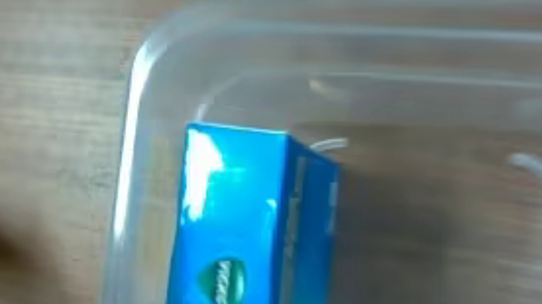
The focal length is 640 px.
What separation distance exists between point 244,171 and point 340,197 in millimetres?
89

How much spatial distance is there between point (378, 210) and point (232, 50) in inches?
3.20

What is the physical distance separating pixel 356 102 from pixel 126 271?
108 mm

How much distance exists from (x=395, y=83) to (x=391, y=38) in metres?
0.02

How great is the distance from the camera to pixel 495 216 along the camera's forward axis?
8.58 inches

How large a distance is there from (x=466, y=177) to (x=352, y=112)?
0.148 ft

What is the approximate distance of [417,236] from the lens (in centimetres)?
22.2

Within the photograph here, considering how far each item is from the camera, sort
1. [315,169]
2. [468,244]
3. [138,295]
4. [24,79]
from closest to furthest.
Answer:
[315,169], [468,244], [138,295], [24,79]

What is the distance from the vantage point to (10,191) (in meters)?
0.26

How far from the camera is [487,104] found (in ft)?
0.73

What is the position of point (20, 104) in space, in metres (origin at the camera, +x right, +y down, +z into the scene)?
(-0.104, -0.019, 0.260)

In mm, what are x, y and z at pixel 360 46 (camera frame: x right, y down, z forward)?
(32, -38, 234)

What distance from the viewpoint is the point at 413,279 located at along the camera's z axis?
0.725 feet

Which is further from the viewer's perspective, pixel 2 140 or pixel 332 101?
pixel 2 140

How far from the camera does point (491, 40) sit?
22.5 centimetres

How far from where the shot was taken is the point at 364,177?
8.98 inches

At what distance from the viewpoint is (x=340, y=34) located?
236mm

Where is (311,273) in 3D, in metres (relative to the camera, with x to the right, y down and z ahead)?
(0.012, 0.037, 0.192)

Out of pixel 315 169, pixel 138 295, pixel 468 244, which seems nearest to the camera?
pixel 315 169

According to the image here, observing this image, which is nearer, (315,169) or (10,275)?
(315,169)

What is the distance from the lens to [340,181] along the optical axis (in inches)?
9.03

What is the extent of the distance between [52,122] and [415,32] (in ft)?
0.48

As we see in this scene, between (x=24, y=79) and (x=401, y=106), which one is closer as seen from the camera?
(x=401, y=106)
